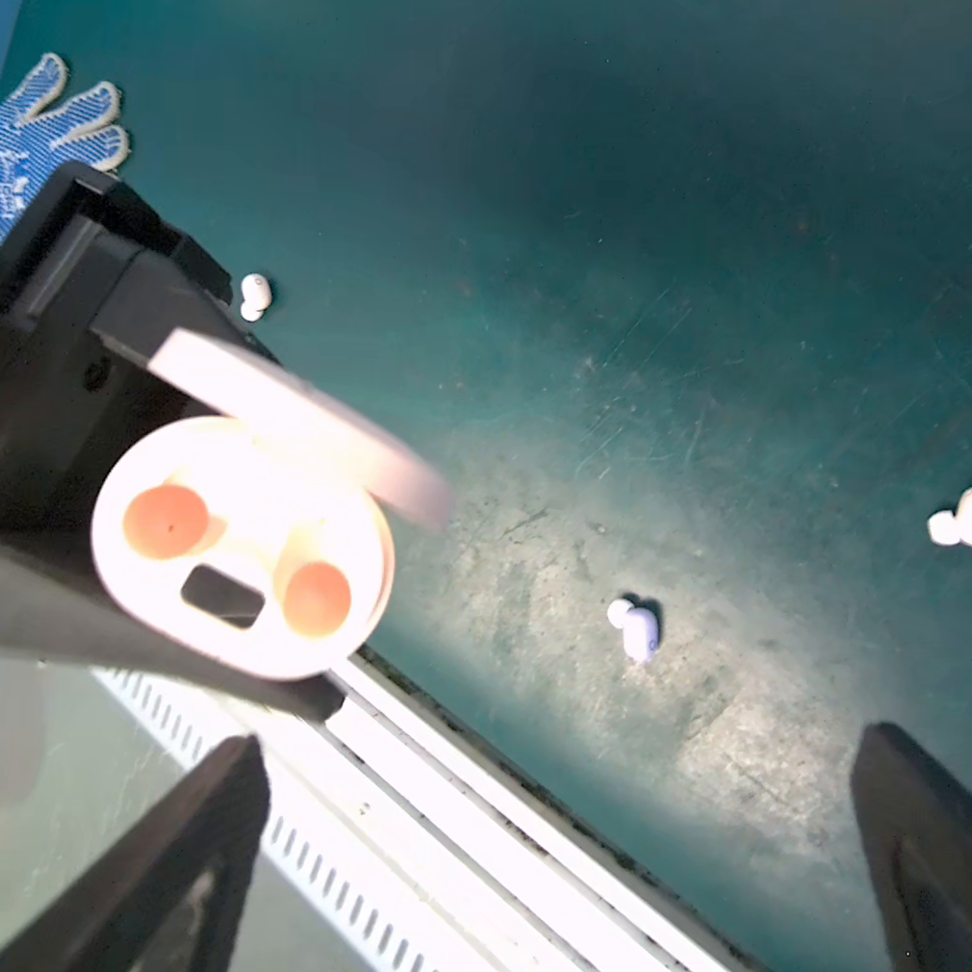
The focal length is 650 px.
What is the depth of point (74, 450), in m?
0.135
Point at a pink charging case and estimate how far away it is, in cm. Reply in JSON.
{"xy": [250, 555], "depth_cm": 11.8}
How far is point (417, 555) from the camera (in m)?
0.362
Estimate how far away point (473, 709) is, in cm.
34.4
